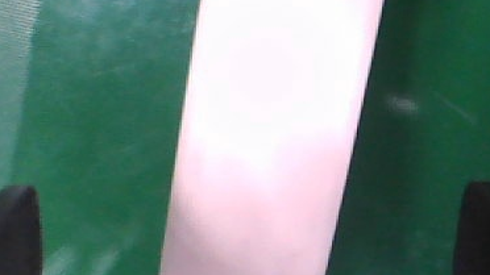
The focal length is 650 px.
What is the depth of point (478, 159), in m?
0.197
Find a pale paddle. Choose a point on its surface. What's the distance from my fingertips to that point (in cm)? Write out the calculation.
Where the fingertips would meet: pixel (250, 233), depth ≈ 12.0 cm
Pale paddle: pixel (277, 105), depth ≈ 14.1 cm
Forward = object depth - fingertip depth = 14.1 - 12.0 = 2.1 cm
Right of the fingertips ≈ 0.6 cm
Down from the fingertips ≈ -2.2 cm
Total distance = √(forward² + right² + down²) = √(2.1² + 0.6² + (-2.2)²) = 3.1 cm
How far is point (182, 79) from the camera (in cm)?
20.0
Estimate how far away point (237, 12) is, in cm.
14.0
